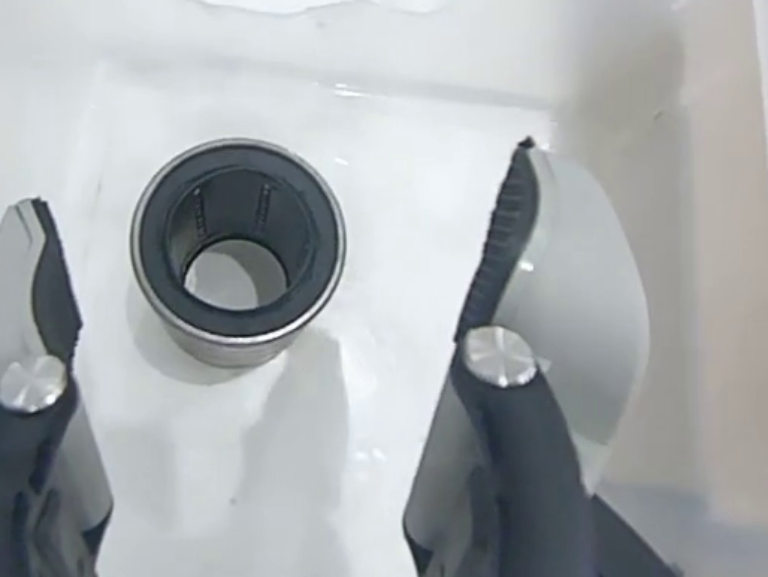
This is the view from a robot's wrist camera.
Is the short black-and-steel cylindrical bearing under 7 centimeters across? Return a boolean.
True
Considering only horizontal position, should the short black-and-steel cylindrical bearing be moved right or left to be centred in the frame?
Right
